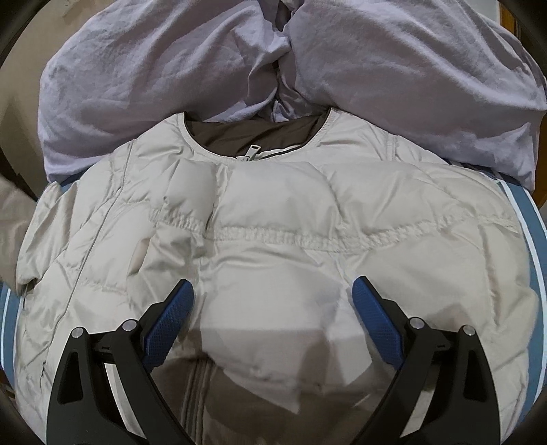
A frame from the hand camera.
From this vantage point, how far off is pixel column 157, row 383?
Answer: 7.5 cm
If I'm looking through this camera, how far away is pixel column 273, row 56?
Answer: 20.0 cm
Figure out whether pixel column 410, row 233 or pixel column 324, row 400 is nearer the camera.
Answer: pixel column 324, row 400
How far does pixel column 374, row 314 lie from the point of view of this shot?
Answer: 8.1 cm
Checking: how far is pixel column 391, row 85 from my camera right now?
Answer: 17.1 cm
